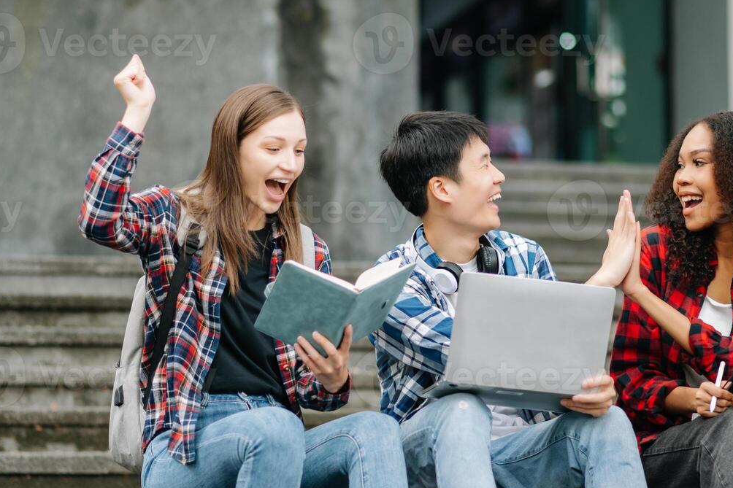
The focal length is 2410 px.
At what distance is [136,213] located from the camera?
530 centimetres

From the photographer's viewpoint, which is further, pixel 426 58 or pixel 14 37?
pixel 426 58

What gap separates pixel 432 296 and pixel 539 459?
0.56m

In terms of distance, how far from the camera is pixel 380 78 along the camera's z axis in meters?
12.7

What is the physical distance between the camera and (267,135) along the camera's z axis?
18.7 ft

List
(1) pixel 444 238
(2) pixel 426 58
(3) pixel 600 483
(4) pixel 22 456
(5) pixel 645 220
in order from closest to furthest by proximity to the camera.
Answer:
(3) pixel 600 483
(1) pixel 444 238
(4) pixel 22 456
(5) pixel 645 220
(2) pixel 426 58

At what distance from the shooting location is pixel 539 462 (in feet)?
18.2

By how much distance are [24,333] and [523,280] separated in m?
4.06

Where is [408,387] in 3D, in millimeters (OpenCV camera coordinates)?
(103, 352, 5903)

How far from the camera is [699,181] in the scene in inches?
241

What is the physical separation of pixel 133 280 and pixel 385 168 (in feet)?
12.0

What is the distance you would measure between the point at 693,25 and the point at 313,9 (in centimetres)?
781

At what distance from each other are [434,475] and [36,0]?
7365 mm

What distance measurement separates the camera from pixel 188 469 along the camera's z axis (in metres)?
5.27

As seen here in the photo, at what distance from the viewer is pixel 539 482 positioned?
5.60 m

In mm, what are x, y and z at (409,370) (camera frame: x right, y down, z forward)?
(105, 310, 5927)

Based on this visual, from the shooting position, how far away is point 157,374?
5399 millimetres

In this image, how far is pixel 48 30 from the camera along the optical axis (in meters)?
12.4

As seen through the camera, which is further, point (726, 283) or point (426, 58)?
point (426, 58)

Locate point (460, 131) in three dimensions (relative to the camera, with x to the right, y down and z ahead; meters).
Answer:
(0.24, -0.29, 6.13)

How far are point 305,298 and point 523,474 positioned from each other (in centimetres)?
95

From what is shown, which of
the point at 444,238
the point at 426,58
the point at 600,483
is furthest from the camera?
the point at 426,58

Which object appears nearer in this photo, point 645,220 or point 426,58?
point 645,220
